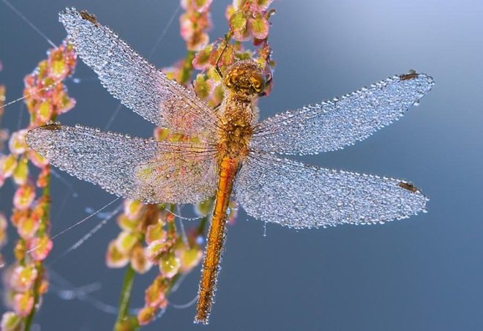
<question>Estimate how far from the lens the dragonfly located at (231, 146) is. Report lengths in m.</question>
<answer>0.117 meters.</answer>
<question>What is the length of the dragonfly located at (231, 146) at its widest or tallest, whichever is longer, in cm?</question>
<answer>5.4 centimeters.</answer>
